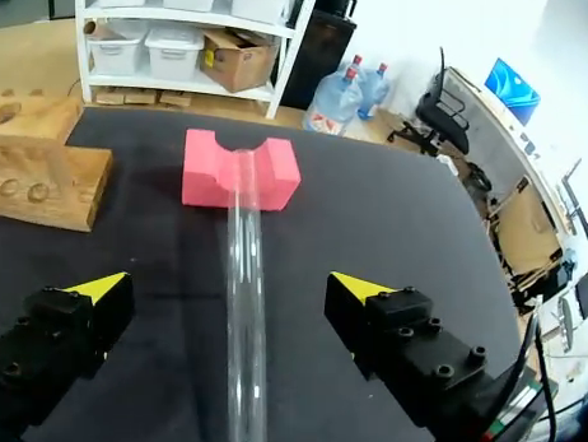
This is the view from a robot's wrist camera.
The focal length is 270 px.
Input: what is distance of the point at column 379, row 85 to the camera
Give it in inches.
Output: 67.2
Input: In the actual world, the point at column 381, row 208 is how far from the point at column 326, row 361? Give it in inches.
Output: 6.4
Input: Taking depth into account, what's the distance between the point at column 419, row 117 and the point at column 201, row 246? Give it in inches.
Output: 75.4
